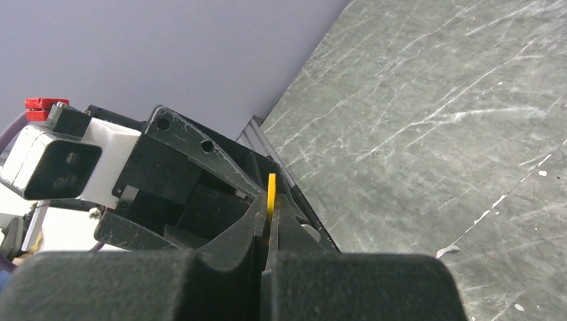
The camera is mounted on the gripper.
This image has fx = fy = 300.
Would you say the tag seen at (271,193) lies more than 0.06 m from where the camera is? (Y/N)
Y
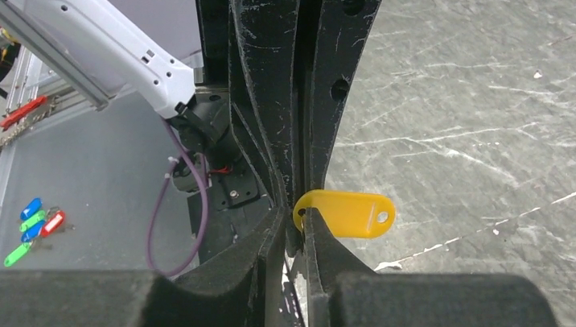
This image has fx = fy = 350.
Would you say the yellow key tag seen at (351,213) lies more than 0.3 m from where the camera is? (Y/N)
N
